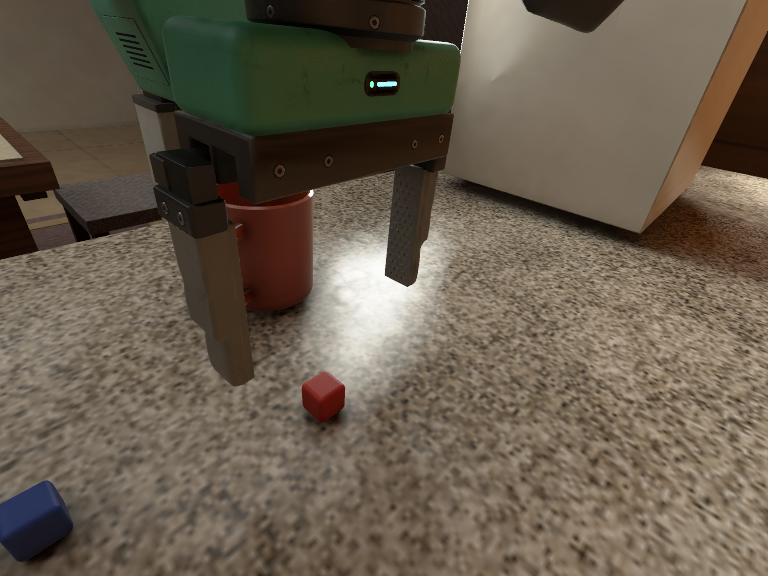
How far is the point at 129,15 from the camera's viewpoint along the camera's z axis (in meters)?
0.54

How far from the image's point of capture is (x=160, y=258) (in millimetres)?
380

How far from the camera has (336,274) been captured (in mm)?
380

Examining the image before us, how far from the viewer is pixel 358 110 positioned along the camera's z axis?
0.451 feet

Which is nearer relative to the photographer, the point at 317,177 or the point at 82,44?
the point at 317,177

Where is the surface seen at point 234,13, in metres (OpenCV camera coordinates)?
(-0.225, -0.414, 0.589)

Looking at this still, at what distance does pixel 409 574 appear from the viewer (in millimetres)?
169

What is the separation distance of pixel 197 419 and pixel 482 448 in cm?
16.6

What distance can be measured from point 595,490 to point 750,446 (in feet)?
0.39

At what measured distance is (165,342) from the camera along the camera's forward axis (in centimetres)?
28.1

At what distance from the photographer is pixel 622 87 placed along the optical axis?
1.439ft

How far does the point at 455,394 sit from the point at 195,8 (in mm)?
631

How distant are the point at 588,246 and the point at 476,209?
15.7cm

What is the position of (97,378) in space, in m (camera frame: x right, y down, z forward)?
(-0.182, 0.057, 0.248)

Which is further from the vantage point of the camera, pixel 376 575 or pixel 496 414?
pixel 496 414

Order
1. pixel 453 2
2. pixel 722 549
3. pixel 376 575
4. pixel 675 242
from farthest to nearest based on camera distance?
pixel 453 2, pixel 675 242, pixel 722 549, pixel 376 575

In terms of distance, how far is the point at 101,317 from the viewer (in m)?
0.30

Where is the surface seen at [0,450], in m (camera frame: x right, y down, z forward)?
(-0.199, 0.084, 0.203)

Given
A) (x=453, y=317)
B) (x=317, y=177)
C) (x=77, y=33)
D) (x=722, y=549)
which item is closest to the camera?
(x=317, y=177)

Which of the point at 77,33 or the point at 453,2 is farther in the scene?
the point at 77,33

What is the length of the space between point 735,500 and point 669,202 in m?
0.48

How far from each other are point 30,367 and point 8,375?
11 mm

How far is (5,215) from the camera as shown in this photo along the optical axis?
111.4 cm
